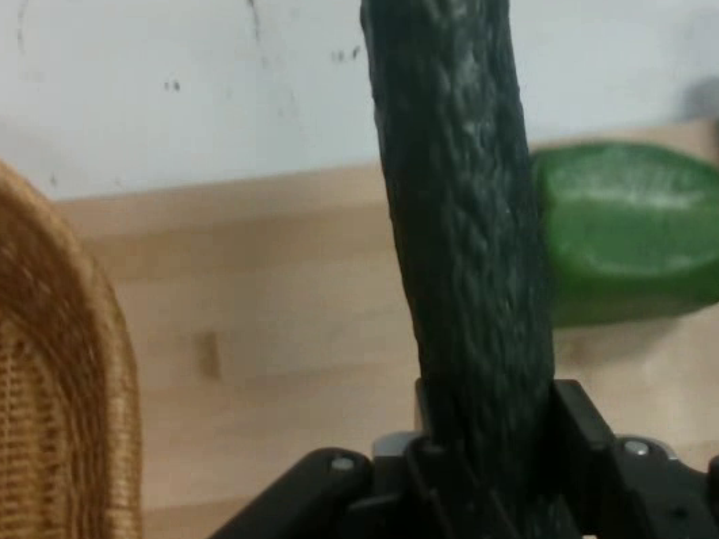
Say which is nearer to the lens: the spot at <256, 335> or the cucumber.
The cucumber.
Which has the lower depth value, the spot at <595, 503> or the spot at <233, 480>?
The spot at <595, 503>.
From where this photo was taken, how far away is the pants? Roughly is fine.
No pants in this image.
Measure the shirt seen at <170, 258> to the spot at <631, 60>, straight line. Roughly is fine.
Not found.
